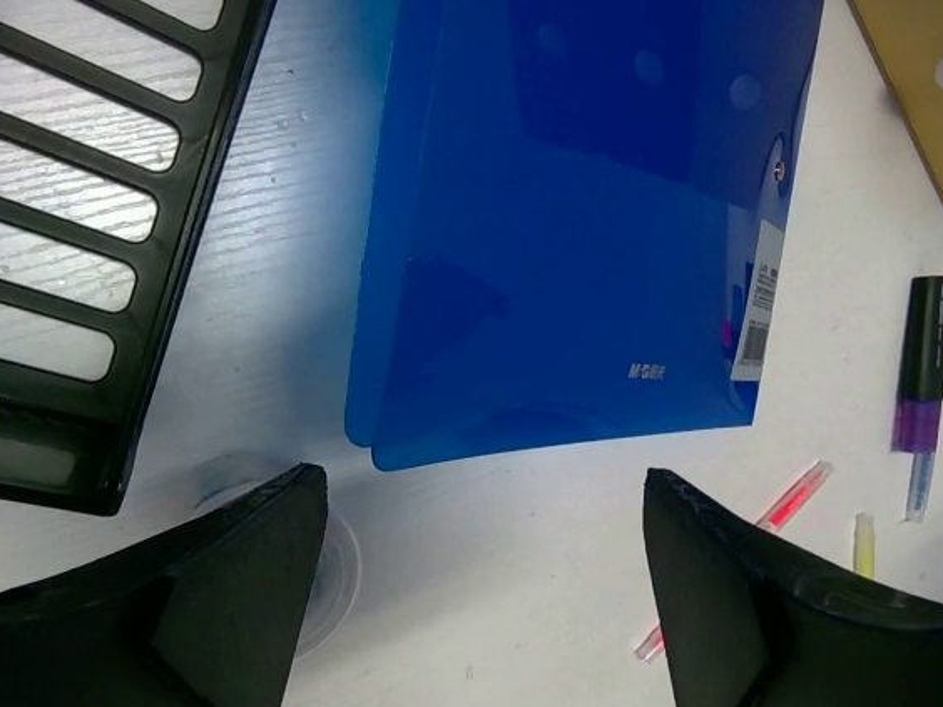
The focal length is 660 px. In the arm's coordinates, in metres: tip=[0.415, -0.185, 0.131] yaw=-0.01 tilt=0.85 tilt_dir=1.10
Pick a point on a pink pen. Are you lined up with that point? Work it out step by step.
Pink pen: pixel (810, 483)
Where the gripper would land if it went straight down: (448, 462)
Offset right in the image: about 0.255 m
Offset up in the image: about -0.058 m
Image right, in the arm's axes = (cos(yaw), sin(yaw)) = (cos(-0.01), sin(-0.01)) = (1.000, -0.010)
Image up, in the arm's axes = (-sin(yaw), cos(yaw)) = (0.010, 1.000)
Move = offset right * image right + offset up * image up = 0.255 * (1.000, -0.010) + (-0.058) * (0.010, 1.000) = (0.254, -0.061) m
Target = tip + move = (0.415, -0.185) + (0.254, -0.061) = (0.669, -0.246) m
Length of the move = sqrt(0.254^2 + (-0.061)^2) = 0.261 m
Lined up (within 0.02 m)? 0.261 >= 0.02, so no
